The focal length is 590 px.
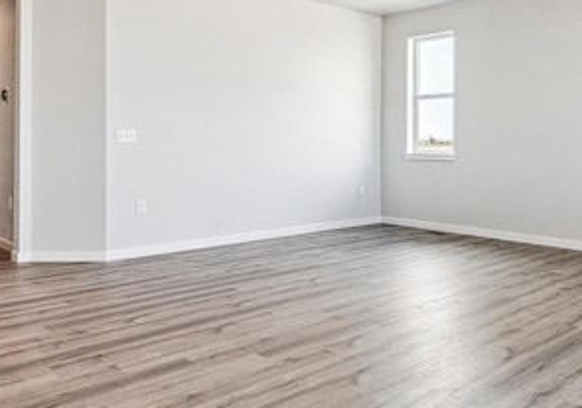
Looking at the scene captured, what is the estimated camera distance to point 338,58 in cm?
681

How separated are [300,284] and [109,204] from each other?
201 cm

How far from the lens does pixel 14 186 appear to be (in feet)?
18.3

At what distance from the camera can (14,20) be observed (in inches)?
224

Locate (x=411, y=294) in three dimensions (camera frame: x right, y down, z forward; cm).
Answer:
(83, 61, 395)

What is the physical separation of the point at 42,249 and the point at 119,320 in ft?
7.17

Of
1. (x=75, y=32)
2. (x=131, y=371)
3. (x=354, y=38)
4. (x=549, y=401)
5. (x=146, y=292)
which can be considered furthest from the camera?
(x=354, y=38)

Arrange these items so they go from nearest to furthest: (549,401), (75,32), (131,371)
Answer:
1. (549,401)
2. (131,371)
3. (75,32)

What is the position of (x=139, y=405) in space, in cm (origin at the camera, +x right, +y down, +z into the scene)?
(-55, 76, 247)

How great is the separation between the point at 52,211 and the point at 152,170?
86 cm

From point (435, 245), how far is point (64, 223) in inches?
132

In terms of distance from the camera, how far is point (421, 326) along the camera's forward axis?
327cm

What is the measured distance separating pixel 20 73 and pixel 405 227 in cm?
417

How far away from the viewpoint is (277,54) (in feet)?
20.7

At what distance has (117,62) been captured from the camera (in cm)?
535

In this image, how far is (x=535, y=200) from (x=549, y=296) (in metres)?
2.14

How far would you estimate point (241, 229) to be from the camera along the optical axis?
623 cm

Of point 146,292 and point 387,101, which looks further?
point 387,101

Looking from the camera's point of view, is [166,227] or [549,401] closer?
[549,401]

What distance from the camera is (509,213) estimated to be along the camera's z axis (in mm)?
5885

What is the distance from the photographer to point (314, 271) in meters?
4.78

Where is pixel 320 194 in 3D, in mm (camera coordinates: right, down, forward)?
(376, -121, 6813)
